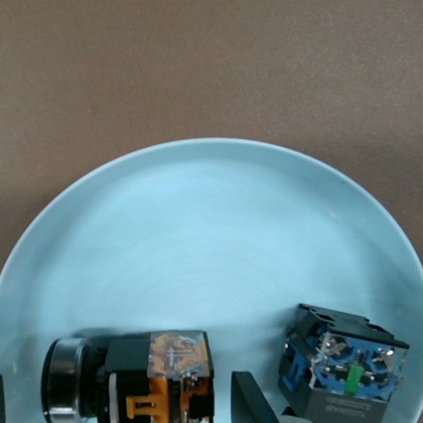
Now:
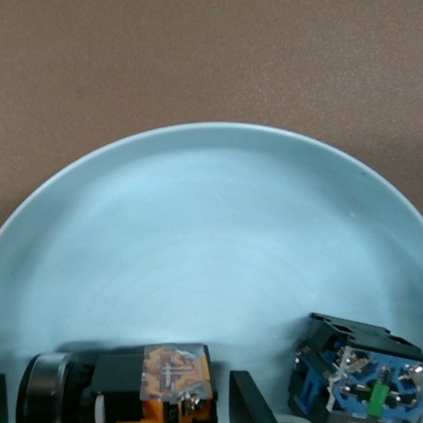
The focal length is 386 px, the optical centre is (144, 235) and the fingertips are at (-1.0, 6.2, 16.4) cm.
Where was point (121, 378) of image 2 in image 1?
[130, 360]
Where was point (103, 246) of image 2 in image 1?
[115, 244]
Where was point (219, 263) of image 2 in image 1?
[217, 259]
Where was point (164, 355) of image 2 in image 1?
[168, 340]
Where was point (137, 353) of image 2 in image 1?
[144, 339]
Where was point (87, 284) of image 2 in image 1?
[101, 277]
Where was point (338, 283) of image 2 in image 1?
[322, 277]
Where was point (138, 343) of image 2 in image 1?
[145, 329]
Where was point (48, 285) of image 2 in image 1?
[65, 279]
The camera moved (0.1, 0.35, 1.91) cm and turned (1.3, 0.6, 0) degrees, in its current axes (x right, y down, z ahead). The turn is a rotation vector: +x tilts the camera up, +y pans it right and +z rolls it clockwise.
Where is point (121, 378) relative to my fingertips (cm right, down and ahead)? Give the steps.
Match in image 1: (130, 360)
Lens distortion: small
Corrected for the turn = (130, 360) rotated by (-1.3, -0.6, 0) degrees = (126, 370)
Parallax in y = 370 - 378 = -8 px, too small to triangulate
Depth ≈ 13.0 cm
Right of the camera = (x - centre x) · depth / focal length = (121 - 144) · 13.0 / 386 = -0.8 cm
Down from the camera = (y - centre y) · depth / focal length = (378 - 235) · 13.0 / 386 = 4.8 cm
Offset = (right, down, depth) - fingertips = (-0.8, 4.8, 13.0) - (-1.0, 6.2, 16.4) = (0.2, -1.4, -3.4) cm
Between the fingers? maybe
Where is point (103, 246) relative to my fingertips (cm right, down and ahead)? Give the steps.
Match in image 1: (115, 244)
Lens distortion: small
Corrected for the turn = (115, 244) rotated by (-1.3, -0.6, 0) degrees = (111, 253)
Parallax in x = 111 - 103 = 8 px, too small to triangulate
Depth ≈ 14.7 cm
Right of the camera = (x - centre x) · depth / focal length = (103 - 144) · 14.7 / 386 = -1.6 cm
Down from the camera = (y - centre y) · depth / focal length = (246 - 235) · 14.7 / 386 = 0.4 cm
Offset = (right, down, depth) - fingertips = (-1.6, 0.4, 14.7) - (-1.0, 6.2, 16.4) = (-0.6, -5.8, -1.7) cm
Between the fingers? no
